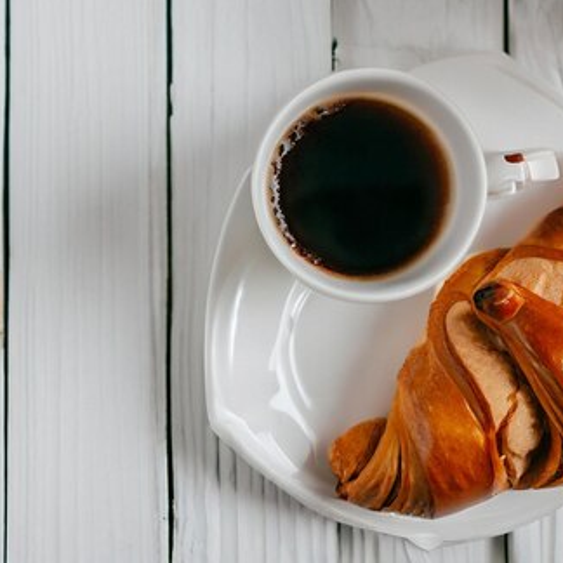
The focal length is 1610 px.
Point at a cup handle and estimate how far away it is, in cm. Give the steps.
Position in the image: (520, 169)
Edge pixels: (489, 176), (556, 162)
Apparent size = √((556 − 489)² + (176 − 162)²) = 68 px
Real size ≈ 2.4 cm
Depth = focal length × real size ÷ apparent size = 1610 × 2.4 ÷ 68 = 56.8 cm
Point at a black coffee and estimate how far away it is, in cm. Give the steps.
Position in the image: (360, 186)
Edge pixels: (344, 99), (376, 275)
Apparent size = √((376 − 344)² + (275 − 99)²) = 179 px
Real size ≈ 6.2 cm
Depth = focal length × real size ÷ apparent size = 1610 × 6.2 ÷ 179 = 55.8 cm
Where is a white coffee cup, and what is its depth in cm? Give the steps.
Position in the image: (461, 181)
Edge pixels: (252, 198), (555, 167)
Apparent size = √((555 − 252)² + (198 − 167)²) = 305 px
Real size ≈ 10.3 cm
Depth = focal length × real size ÷ apparent size = 1610 × 10.3 ÷ 305 = 54.4 cm
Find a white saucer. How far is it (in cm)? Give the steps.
Position in the image: (365, 346)
Edge pixels: (261, 471), (536, 82)
Apparent size = √((536 − 261)² + (471 − 82)²) = 476 px
Real size ≈ 17.2 cm
Depth = focal length × real size ÷ apparent size = 1610 × 17.2 ÷ 476 = 58.2 cm
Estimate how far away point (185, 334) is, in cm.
61.1
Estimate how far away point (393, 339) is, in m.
0.58
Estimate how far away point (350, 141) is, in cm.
55.8
